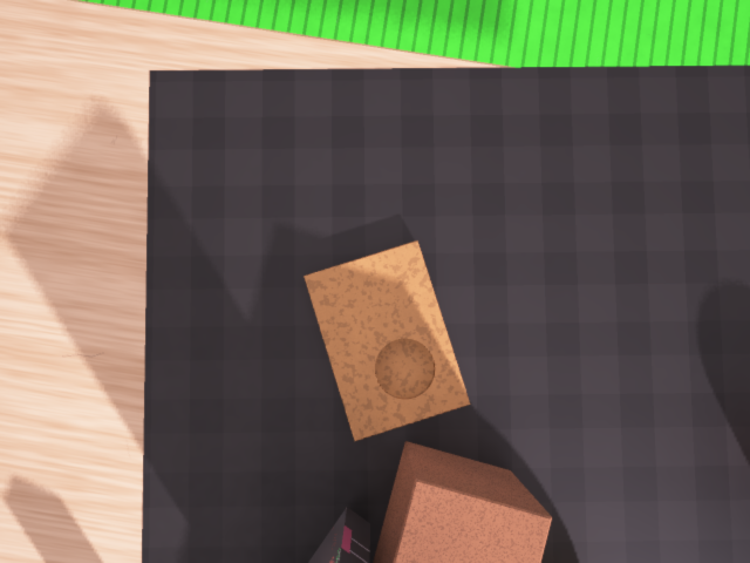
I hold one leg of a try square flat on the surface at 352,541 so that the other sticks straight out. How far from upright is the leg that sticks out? around 90 deg
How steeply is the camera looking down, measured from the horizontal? around 86 deg
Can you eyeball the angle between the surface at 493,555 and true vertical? around 90 deg
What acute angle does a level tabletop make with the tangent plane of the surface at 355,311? around 0 deg
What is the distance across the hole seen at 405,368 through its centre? around 3 centimeters
